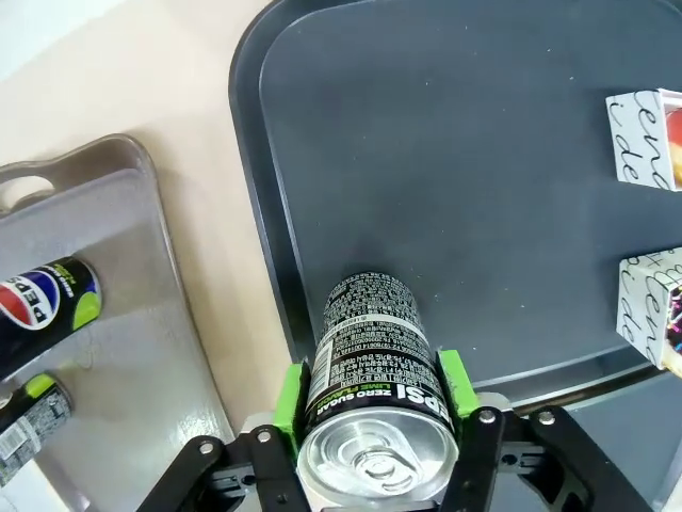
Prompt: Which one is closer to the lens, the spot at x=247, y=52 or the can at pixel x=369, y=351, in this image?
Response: The can at pixel x=369, y=351

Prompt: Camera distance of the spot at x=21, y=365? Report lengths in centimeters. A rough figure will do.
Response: 15 cm

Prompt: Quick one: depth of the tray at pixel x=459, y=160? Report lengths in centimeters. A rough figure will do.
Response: 20 cm

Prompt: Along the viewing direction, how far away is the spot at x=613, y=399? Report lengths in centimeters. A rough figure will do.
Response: 24 cm

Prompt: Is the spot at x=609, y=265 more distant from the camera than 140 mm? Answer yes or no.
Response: Yes

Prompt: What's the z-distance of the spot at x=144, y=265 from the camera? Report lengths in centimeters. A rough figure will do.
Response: 22 cm

